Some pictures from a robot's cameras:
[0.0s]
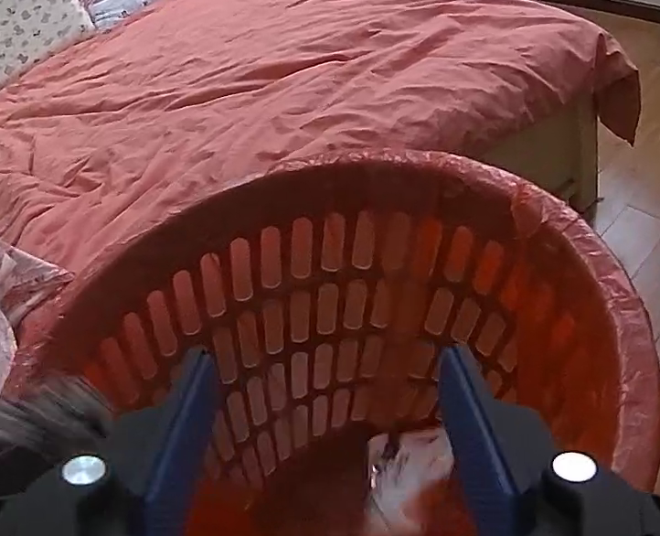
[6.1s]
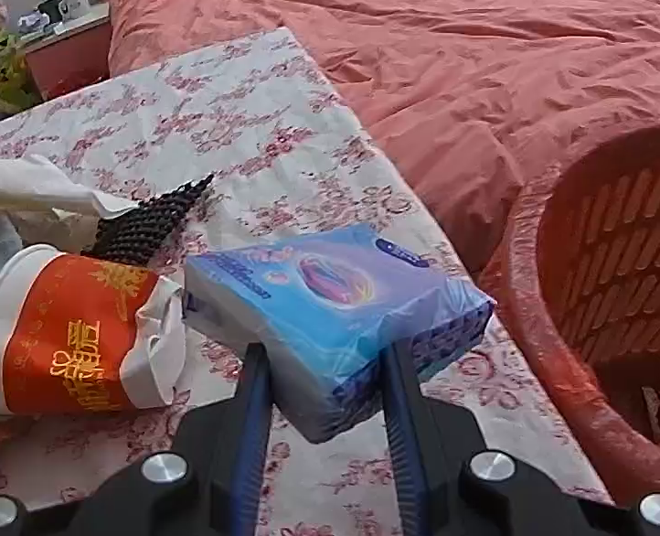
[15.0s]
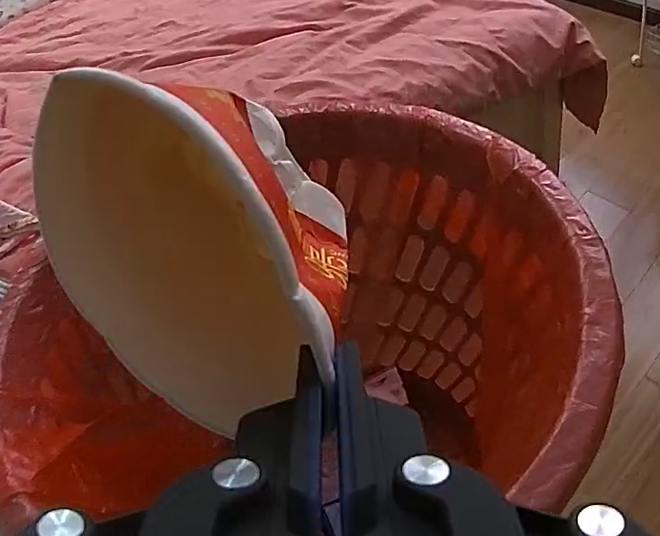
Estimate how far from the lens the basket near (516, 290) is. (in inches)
11
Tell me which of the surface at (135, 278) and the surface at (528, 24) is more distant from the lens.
surface at (528, 24)
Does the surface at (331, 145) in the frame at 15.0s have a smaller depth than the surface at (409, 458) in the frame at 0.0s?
Yep.
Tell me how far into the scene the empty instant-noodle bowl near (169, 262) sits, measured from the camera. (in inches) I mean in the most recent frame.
5
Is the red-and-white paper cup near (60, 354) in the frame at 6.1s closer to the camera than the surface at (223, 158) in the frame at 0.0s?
Yep.
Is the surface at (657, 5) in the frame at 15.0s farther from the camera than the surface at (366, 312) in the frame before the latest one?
Yep.
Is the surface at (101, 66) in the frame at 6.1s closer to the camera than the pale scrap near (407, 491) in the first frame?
Nope.
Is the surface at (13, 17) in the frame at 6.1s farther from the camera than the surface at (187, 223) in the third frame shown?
Yep.
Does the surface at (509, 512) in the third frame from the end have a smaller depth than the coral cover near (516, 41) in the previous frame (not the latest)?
Yep.
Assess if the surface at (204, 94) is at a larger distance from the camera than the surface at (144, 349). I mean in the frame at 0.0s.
Yep.
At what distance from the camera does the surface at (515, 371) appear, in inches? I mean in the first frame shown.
12
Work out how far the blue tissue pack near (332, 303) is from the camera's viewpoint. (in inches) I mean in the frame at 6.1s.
5
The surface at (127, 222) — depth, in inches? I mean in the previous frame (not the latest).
12
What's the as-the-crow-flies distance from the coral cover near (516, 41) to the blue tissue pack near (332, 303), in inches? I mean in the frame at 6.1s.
43
